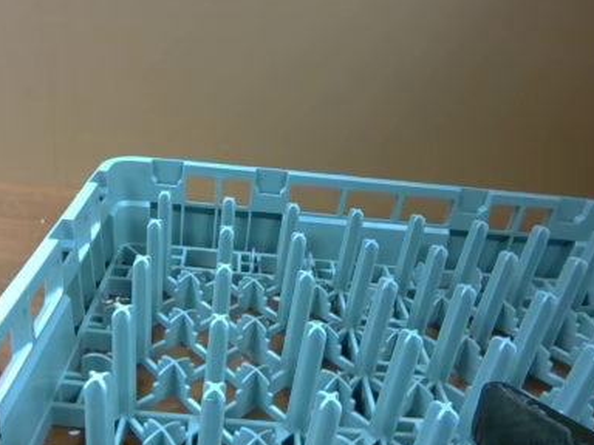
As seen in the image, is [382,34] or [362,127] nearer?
[382,34]

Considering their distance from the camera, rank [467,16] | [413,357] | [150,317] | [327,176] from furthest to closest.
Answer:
[467,16], [327,176], [150,317], [413,357]

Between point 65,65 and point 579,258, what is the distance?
54.3 cm

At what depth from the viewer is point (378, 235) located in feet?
1.59

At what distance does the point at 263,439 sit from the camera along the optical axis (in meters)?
0.30

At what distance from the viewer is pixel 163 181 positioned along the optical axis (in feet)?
1.47

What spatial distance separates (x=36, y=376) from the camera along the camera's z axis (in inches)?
10.43

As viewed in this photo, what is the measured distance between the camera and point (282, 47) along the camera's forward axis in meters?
0.54

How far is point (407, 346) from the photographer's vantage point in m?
0.30

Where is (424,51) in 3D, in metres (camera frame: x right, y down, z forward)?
(0.135, -0.184, 0.557)

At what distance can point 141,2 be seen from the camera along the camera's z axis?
1.668 feet

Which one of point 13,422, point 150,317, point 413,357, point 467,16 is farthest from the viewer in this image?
point 467,16

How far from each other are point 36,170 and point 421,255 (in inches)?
17.85

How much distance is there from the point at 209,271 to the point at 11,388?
0.22 meters

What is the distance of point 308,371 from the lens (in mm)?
302

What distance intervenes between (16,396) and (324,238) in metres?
0.30

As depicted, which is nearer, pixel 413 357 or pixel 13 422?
pixel 13 422

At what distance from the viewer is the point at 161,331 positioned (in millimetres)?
379

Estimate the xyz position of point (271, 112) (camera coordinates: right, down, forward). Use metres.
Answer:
(-0.030, -0.126, 0.572)

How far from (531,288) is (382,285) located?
0.22m

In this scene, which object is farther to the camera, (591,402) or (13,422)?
(591,402)

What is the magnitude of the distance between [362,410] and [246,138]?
34.3 centimetres

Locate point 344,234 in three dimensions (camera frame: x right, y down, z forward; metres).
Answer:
(0.043, 0.011, 0.484)
